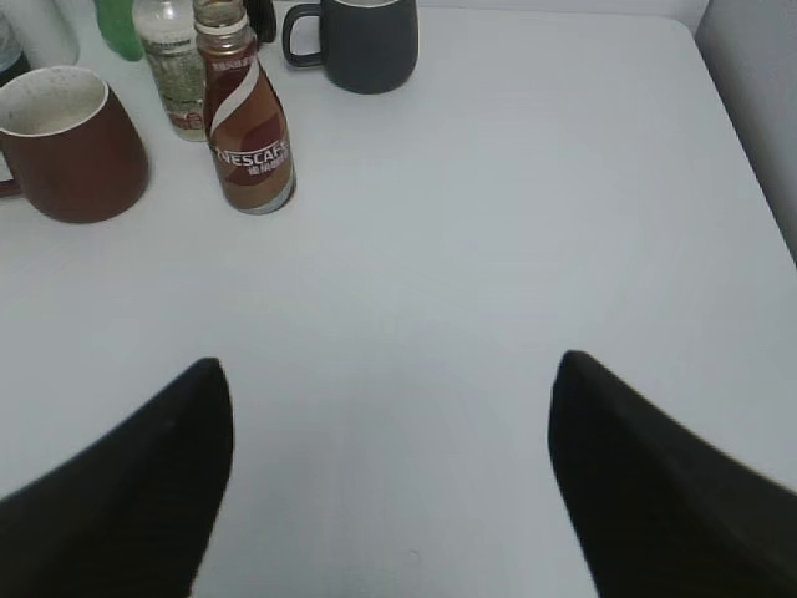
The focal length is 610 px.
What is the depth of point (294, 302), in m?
0.412
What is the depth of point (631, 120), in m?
0.533
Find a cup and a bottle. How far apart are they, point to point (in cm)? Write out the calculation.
Cup: at (70, 142), depth ~ 39.6 cm
Bottle: at (244, 117), depth ~ 39.2 cm
Difference in the image plane ~ 11.3 cm
Depth difference = 39.6 - 39.2 = 0.4 cm
Straight-line distance = sqrt(difference in the image plane**2 + depth difference**2) = sqrt(11.3**2 + 0.4**2) = 11.3 cm
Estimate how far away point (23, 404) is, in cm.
36.5
